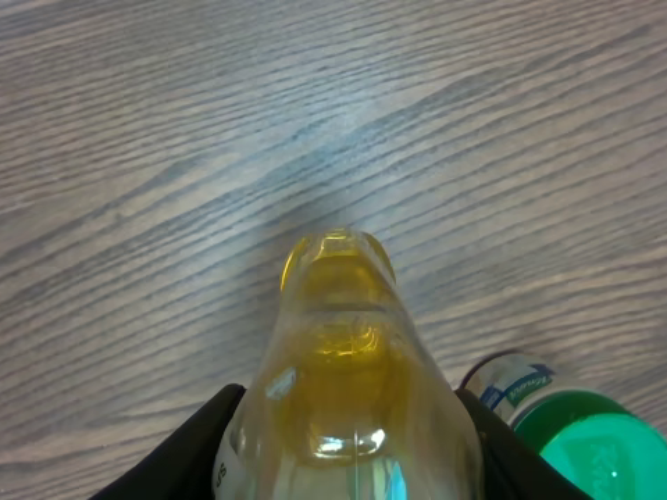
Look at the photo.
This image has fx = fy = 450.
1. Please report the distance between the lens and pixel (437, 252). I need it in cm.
24.9 centimetres
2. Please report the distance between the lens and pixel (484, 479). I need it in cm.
6.9 centimetres
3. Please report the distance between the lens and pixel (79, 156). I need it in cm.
23.7 centimetres
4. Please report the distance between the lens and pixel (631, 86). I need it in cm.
24.9 centimetres
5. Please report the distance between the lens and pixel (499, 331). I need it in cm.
25.4 centimetres
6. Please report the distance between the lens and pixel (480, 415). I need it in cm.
7.9 centimetres
